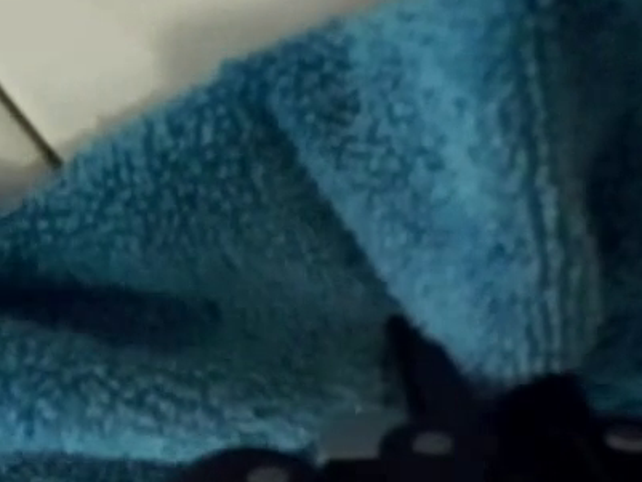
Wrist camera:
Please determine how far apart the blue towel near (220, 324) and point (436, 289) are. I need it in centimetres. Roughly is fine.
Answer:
3 cm
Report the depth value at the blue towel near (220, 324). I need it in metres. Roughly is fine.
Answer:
0.17 m
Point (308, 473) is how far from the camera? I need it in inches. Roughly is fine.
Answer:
5 in
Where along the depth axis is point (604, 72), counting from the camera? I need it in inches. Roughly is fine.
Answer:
6 in
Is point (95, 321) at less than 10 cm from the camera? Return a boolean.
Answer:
False
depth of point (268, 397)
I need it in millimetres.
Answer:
164 mm
